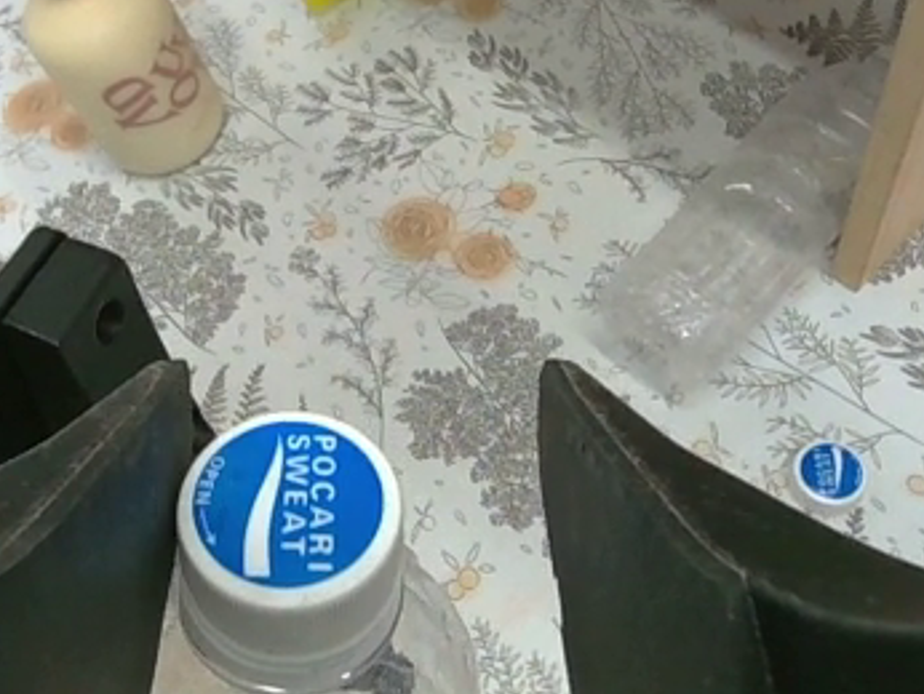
Which way, closer to the camera or farther from it, must the bottle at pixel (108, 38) be carried to arrive at the cap at pixel (292, 500)?
Closer

Is the bottle on the right-hand or left-hand side of the cap at pixel (292, 500) in this picture?
Left

Given the bottle, is the cap at pixel (292, 500) down or up from it in the picture?
Down

